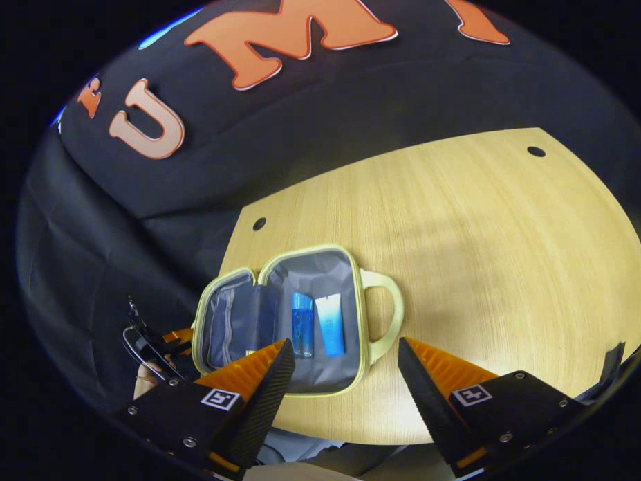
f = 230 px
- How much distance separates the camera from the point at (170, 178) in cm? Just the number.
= 59.4
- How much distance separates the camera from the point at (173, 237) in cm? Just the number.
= 75.6
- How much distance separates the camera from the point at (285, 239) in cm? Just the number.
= 61.5
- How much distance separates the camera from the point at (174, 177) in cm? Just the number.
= 59.7
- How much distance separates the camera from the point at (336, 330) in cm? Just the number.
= 34.4
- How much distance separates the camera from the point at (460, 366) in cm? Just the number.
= 8.5
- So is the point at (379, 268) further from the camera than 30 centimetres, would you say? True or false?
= true
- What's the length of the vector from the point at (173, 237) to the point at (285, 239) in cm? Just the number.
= 51.3
